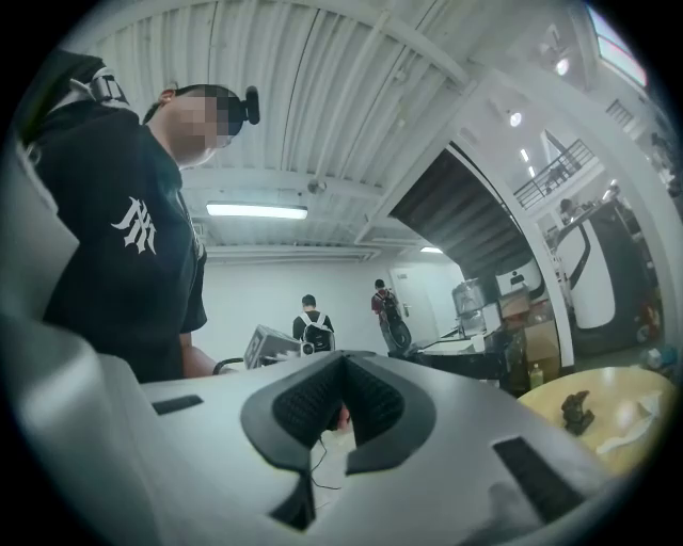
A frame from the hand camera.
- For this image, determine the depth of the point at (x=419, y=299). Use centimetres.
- 373.6 centimetres
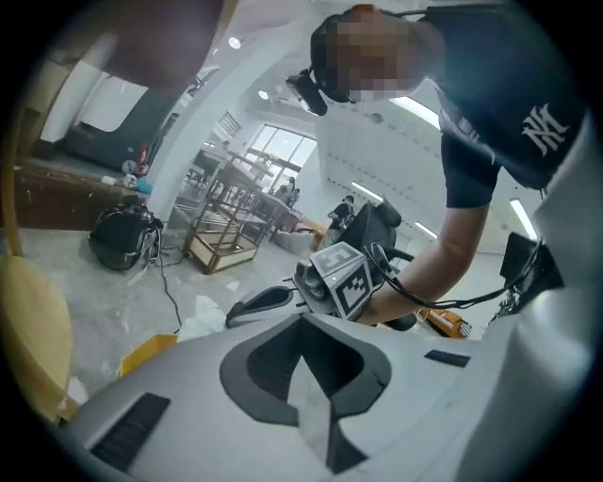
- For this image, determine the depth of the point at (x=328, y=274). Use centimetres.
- 16.3 centimetres
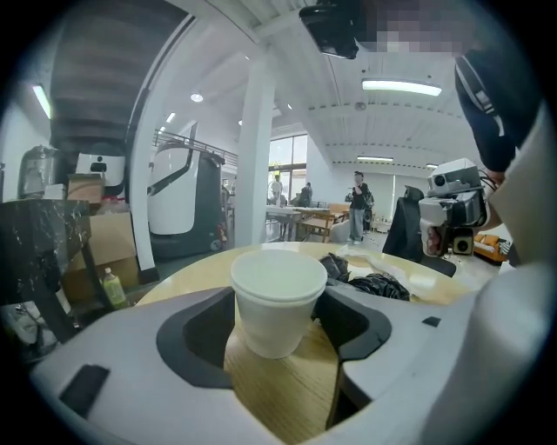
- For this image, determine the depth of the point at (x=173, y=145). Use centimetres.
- 83.8 centimetres
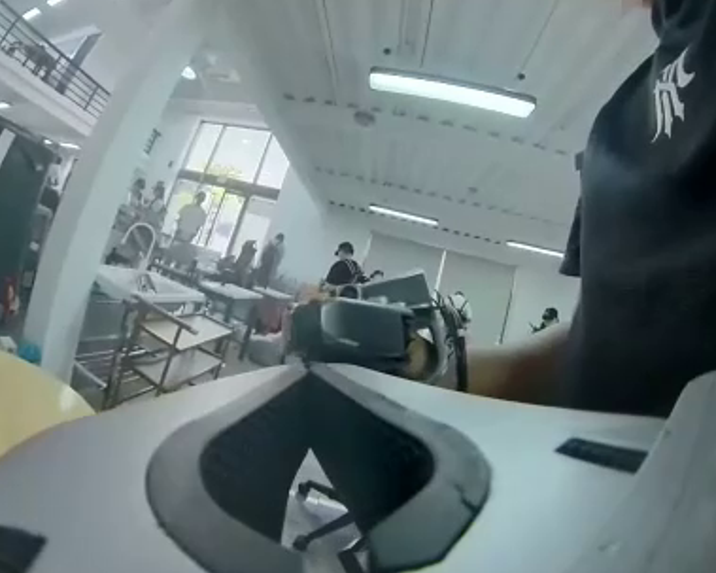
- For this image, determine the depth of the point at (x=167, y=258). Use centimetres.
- 298.8 centimetres
